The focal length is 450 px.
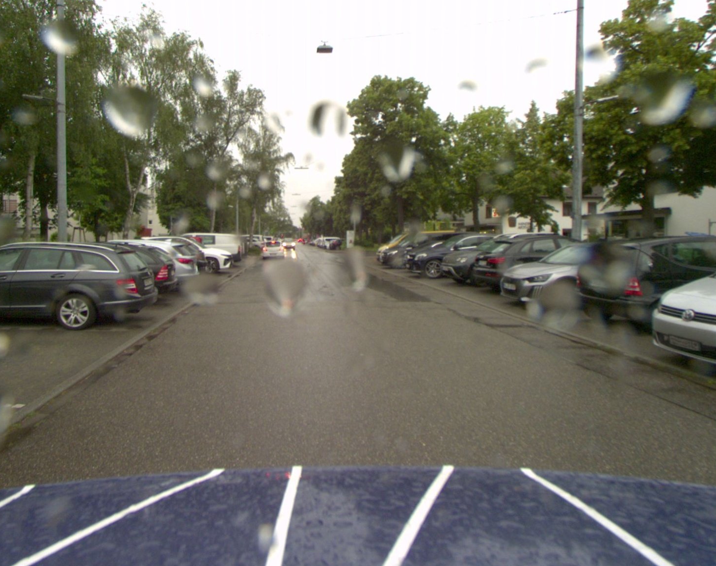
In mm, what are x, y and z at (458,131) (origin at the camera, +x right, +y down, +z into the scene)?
(6513, -10243, 30541)

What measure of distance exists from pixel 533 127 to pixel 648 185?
32.4 feet

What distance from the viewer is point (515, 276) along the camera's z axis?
36.2 feet

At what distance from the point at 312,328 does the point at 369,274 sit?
12591 millimetres

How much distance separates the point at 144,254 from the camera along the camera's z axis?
9.78 metres

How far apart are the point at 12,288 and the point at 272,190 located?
3184 centimetres

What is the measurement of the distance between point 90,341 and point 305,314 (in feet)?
14.4

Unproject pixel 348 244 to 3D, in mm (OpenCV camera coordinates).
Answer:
(-1531, -4655, 53625)

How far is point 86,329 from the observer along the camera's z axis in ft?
22.8

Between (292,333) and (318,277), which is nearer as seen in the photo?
(292,333)

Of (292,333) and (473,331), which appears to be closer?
(292,333)

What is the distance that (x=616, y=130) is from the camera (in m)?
17.5

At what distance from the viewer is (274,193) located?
37.5 m

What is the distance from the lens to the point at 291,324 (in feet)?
28.9

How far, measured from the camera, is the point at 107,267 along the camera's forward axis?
7.10m

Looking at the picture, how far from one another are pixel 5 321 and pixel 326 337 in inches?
209

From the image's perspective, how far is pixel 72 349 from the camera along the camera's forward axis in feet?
20.9

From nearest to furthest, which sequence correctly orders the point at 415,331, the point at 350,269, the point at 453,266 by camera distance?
1. the point at 415,331
2. the point at 453,266
3. the point at 350,269

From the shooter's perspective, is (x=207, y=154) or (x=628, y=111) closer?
(x=628, y=111)

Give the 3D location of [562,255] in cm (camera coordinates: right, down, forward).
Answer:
(486, -73, 1170)

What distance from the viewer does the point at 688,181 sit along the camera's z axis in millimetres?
21335

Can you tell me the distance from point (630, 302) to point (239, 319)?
6.99 m

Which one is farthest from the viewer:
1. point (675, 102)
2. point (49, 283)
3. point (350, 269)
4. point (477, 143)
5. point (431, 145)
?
point (477, 143)
